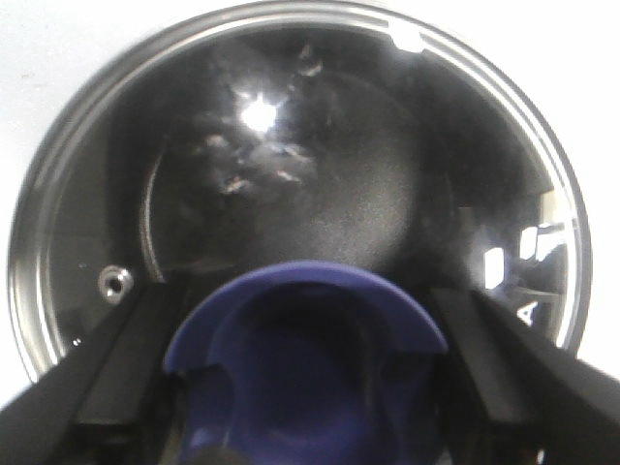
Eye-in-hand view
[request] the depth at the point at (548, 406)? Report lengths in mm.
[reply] 76
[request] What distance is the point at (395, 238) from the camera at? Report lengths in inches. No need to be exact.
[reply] 9
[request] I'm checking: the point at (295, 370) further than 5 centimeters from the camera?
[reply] yes
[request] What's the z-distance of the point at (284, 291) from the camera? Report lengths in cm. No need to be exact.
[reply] 10
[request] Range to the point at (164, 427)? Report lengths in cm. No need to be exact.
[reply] 8
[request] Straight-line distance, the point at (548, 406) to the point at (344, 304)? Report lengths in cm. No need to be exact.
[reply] 4
